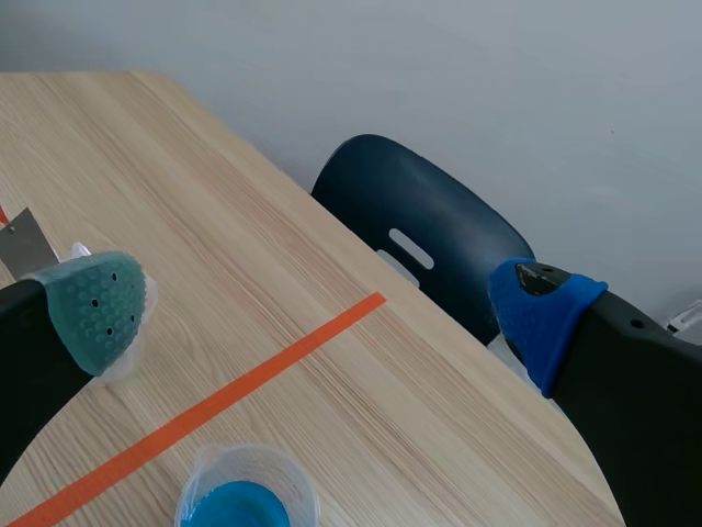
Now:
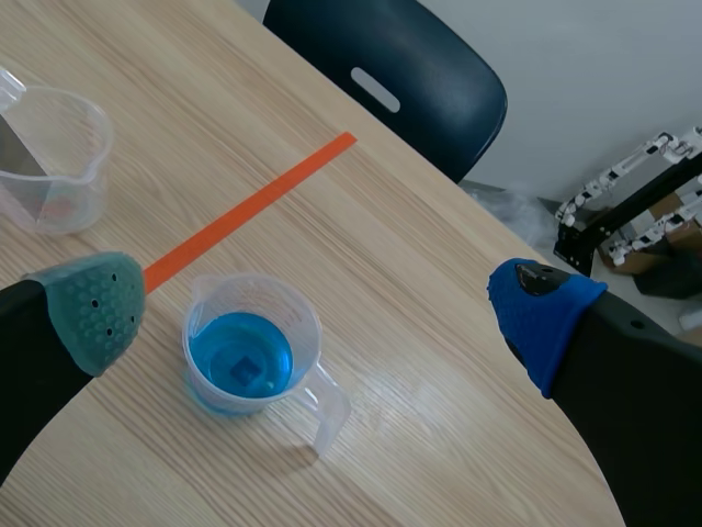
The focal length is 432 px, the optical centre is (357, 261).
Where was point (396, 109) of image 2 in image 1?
[430, 266]
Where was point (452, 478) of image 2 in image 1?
out of view
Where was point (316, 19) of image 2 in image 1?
[359, 188]
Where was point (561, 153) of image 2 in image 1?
hidden
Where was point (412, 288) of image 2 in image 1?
[433, 460]
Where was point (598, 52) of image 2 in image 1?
[636, 210]
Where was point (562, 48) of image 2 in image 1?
[599, 207]
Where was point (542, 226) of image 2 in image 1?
hidden
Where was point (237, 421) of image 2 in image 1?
out of view
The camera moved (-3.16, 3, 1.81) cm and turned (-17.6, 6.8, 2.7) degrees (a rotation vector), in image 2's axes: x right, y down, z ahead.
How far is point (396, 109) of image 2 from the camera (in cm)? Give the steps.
Match in image 1: (430, 266)
Lens distortion: small
With the camera's turn undone = (430, 266) rotated by (17.6, -6.8, -2.7) degrees = (377, 128)
Parallax in x = 377 − 396 = -19 px
Pixels from centre = 377 − 357 = 20 px
Depth = (focal length × move right − pixels from centre × move ahead) ÷ parallax = (432 × (-3.16) − 20 × 1.81) ÷ (-19) = (-1365.12 − 36.2) ÷ (-19) = -1401.32 ÷ (-19) = 73.8 cm
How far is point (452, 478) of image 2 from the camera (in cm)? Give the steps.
Match in image 1: out of view, so can't triangulate
Depth ≈ 38.0 cm
